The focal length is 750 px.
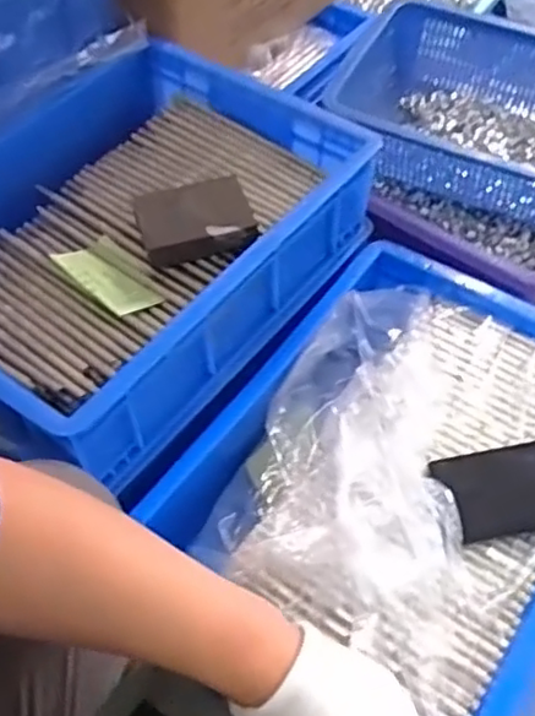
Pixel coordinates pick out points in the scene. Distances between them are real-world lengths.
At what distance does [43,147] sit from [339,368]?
13.70 inches

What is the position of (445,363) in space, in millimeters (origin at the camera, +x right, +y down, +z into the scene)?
(160, 6, 677)

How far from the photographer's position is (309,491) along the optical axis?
0.589m

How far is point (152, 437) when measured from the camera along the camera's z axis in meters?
0.612

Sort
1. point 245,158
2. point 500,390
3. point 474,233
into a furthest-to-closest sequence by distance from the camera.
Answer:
1. point 474,233
2. point 245,158
3. point 500,390

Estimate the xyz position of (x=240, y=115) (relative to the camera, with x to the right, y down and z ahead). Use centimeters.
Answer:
(-2.8, -24.8, 77.9)

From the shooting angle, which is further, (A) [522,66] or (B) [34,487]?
(A) [522,66]

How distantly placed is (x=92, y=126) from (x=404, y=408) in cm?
40.8

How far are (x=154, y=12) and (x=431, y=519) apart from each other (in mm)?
592

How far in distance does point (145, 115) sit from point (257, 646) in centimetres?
56.9

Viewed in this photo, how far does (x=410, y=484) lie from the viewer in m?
0.589

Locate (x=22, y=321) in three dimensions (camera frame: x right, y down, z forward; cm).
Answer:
(-19.9, -2.9, 61.0)

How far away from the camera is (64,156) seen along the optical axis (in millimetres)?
727

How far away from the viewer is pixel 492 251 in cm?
82.7

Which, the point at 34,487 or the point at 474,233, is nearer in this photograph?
the point at 34,487

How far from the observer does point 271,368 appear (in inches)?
26.16

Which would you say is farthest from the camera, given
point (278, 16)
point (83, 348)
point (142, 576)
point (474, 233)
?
point (278, 16)

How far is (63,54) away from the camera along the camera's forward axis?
71.7cm

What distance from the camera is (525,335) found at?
70.4cm

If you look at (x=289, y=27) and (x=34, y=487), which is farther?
(x=289, y=27)

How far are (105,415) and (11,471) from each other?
158 mm

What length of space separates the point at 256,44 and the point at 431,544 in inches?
25.85

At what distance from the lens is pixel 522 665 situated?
1.742 feet
